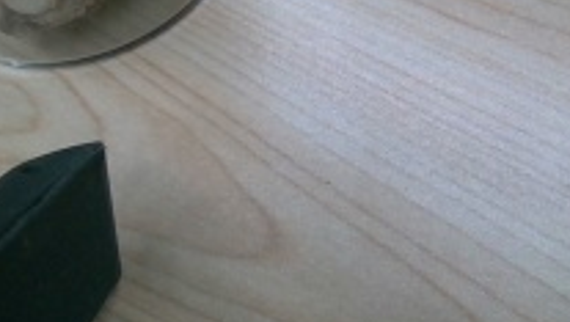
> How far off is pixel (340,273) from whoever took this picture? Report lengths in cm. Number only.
8.7
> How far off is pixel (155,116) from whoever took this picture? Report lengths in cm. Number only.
10.1
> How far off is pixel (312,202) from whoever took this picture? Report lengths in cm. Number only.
9.2
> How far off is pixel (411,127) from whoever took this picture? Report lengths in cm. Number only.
9.5
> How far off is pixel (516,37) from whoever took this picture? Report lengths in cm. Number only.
10.0
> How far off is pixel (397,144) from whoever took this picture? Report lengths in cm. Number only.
9.4
